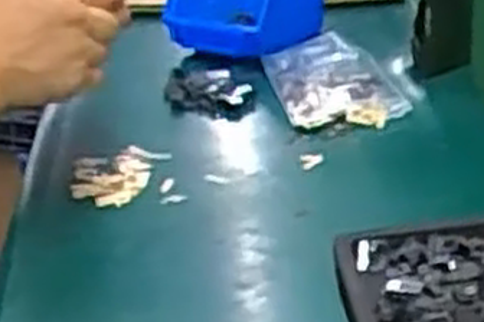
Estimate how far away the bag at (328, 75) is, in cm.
93.6
